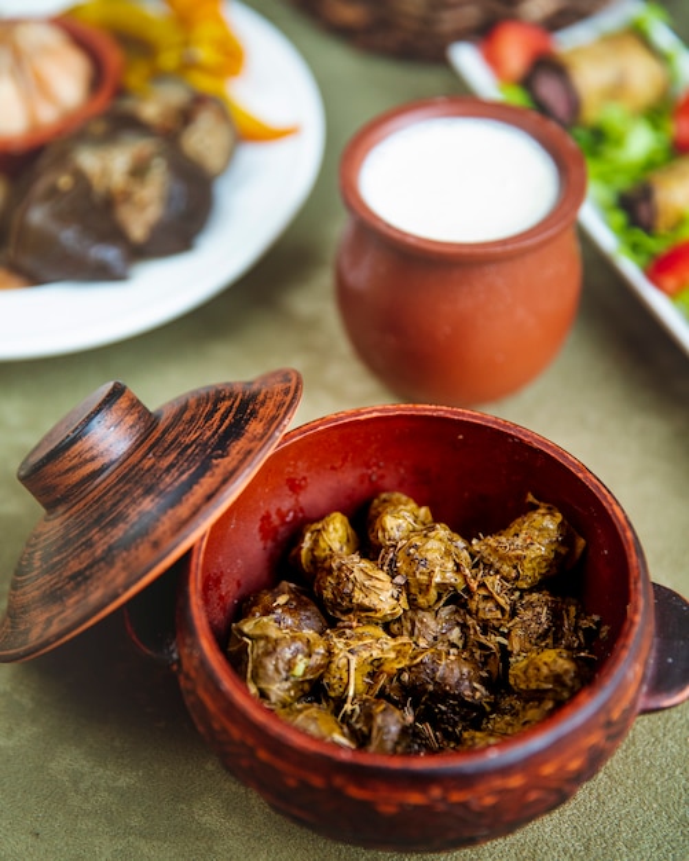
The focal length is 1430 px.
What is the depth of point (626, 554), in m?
0.391
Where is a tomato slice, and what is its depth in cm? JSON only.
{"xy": [515, 48], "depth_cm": 67.0}
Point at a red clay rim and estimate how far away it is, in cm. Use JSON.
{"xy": [446, 759], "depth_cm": 35.3}
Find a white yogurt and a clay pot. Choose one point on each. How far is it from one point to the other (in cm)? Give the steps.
White yogurt: pixel (460, 179), depth ~ 52.6 cm
Clay pot: pixel (460, 284), depth ~ 49.8 cm
Difference across the image ~ 4.2 cm
Depth difference = 52.6 - 49.8 = 2.8 cm
Total distance = sqrt(difference across the image**2 + depth difference**2) = sqrt(4.2**2 + 2.8**2) = 5.0 cm
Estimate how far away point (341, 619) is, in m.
0.415
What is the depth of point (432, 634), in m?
0.413
